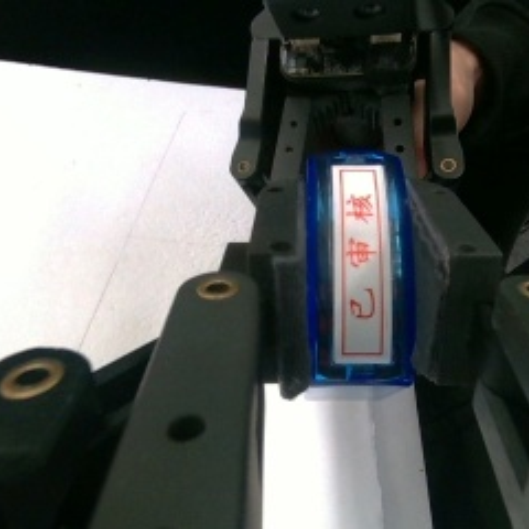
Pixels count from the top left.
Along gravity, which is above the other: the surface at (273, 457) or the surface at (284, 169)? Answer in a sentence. Of the surface at (273, 457) and the surface at (284, 169), the surface at (284, 169) is higher.
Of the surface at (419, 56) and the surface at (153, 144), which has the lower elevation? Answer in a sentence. The one that's lower is the surface at (153, 144).
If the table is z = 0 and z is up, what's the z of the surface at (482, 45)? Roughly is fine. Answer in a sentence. Measured up from the table, the surface at (482, 45) is at 16 cm.
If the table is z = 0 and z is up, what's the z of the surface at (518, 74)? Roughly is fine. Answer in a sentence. The surface at (518, 74) is 15 cm above the table.
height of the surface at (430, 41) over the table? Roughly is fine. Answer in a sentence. The surface at (430, 41) is 19 cm above the table.
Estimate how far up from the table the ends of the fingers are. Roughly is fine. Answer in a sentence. The fingertips are 18 cm off the table.
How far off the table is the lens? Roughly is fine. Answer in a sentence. The lens's height over the table is 25 cm.
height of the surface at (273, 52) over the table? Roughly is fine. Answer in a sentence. Relative to the table, the height of the surface at (273, 52) is 17 cm.
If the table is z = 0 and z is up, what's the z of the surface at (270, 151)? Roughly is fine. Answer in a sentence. Measured up from the table, the surface at (270, 151) is at 15 cm.
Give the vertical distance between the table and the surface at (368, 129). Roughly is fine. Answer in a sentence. Relative to the table, the height of the surface at (368, 129) is 16 cm.
